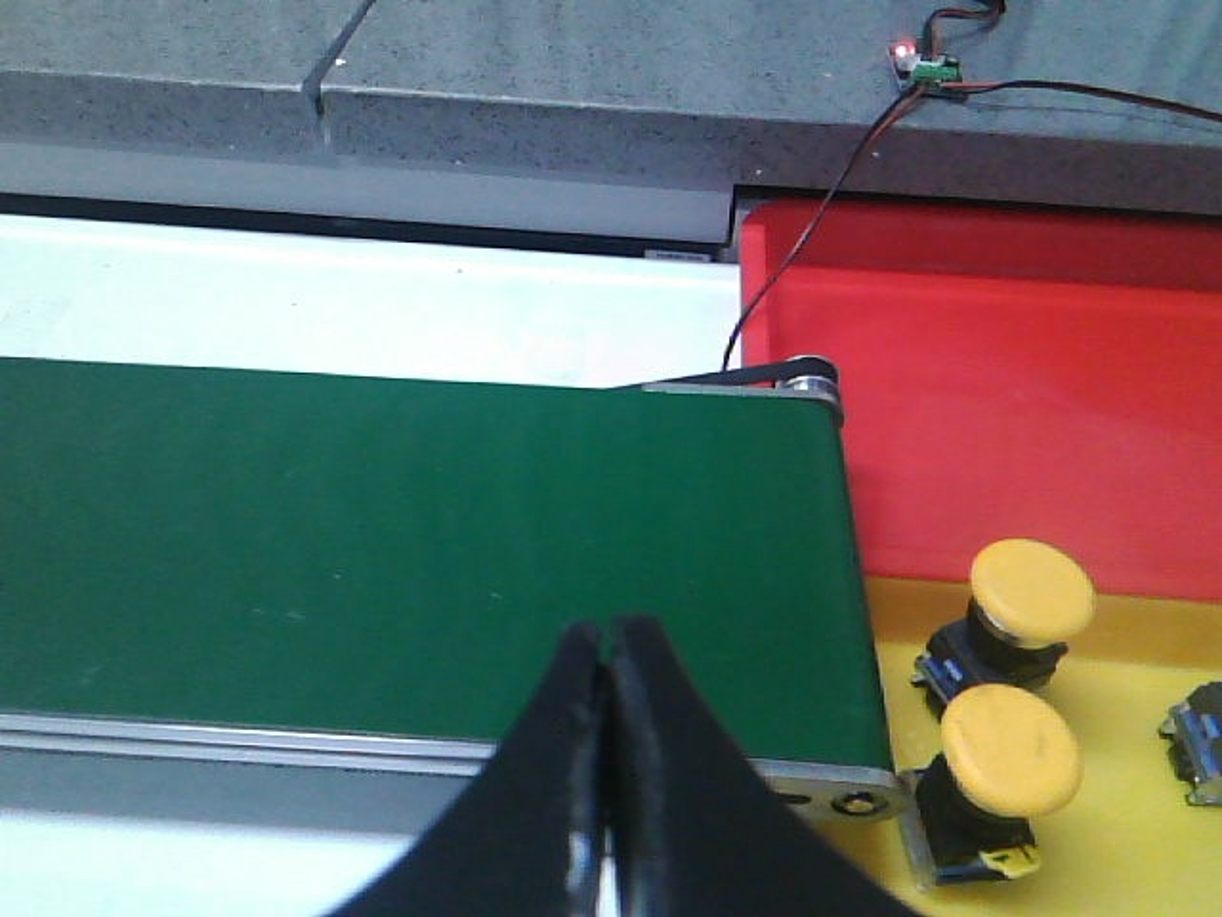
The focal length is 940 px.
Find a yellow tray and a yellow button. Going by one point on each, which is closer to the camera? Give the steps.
Yellow tray: at (1127, 849), depth ≈ 31.7 cm
Yellow button: at (1012, 753), depth ≈ 26.2 cm
Depths: 26.2 < 31.7
Answer: yellow button
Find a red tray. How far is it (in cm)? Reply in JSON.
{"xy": [1028, 354], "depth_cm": 48.9}
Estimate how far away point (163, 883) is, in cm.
30.7
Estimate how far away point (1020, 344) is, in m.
0.493
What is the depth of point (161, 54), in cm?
50.2
